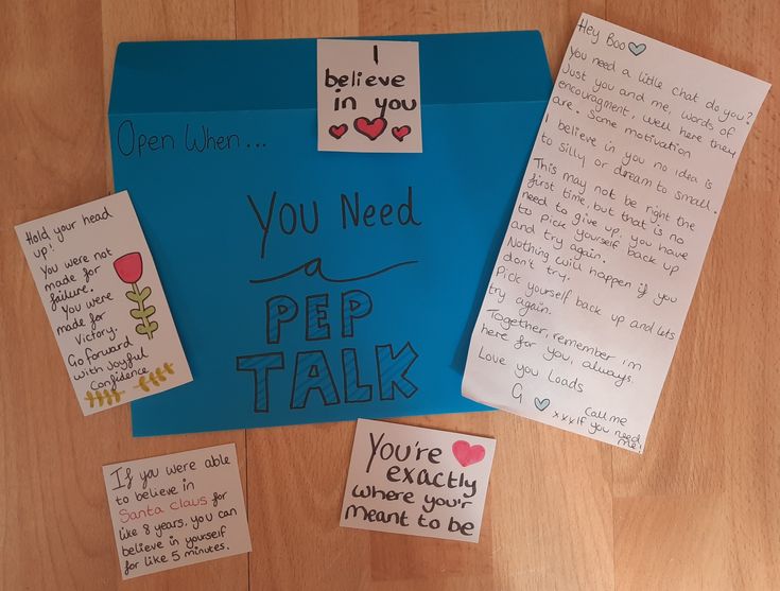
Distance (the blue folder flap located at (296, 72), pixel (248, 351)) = 150 mm.
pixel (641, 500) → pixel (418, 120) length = 243 mm.
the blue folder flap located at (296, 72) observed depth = 450 mm.
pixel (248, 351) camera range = 455 mm.
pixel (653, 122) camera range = 461 mm.
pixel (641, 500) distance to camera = 477 mm.
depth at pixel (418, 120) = 454 mm.
